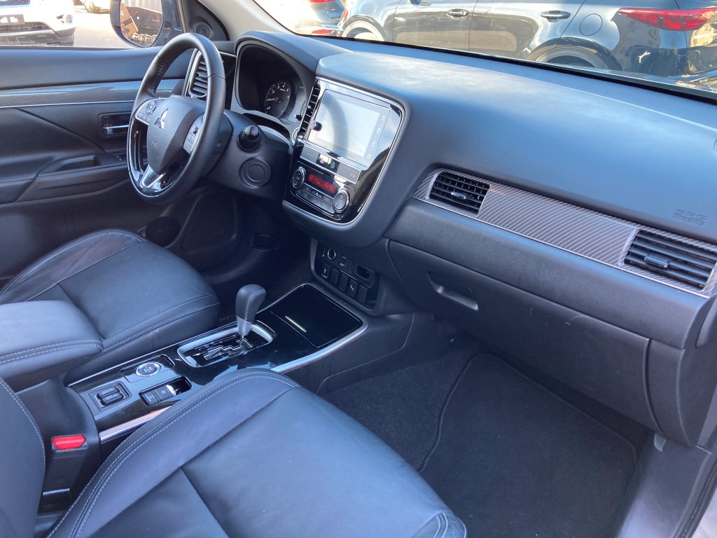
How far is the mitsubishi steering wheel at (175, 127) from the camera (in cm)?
124.7
